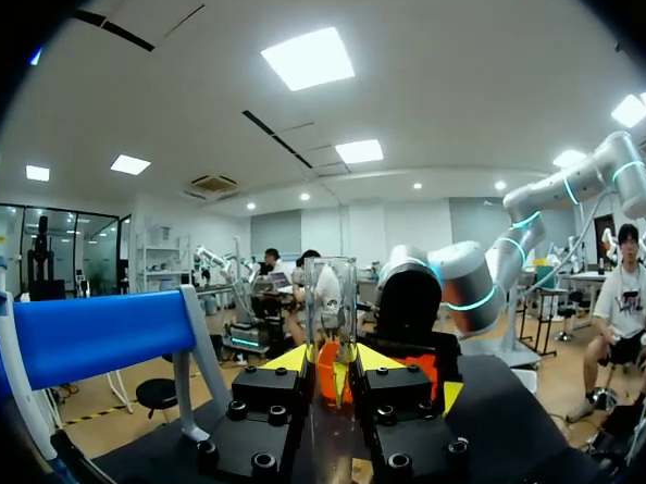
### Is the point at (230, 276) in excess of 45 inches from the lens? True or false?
True

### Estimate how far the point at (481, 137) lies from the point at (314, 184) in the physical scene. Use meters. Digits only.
2.927

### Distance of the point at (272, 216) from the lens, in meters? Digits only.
6.166

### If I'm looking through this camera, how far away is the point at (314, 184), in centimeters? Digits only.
418.0

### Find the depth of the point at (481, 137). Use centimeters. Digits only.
232.3

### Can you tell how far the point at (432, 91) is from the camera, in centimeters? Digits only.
171.2

